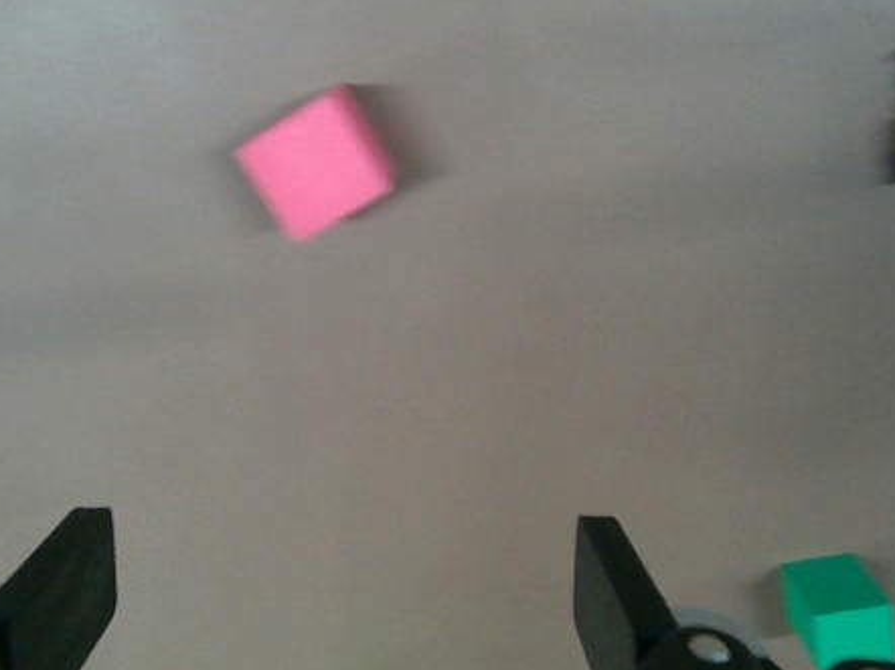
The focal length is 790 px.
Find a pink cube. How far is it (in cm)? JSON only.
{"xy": [318, 166], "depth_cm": 41.4}
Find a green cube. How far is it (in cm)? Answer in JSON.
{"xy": [841, 612], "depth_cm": 50.0}
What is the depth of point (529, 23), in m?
0.443
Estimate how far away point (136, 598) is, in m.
0.581
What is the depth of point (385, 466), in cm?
53.6
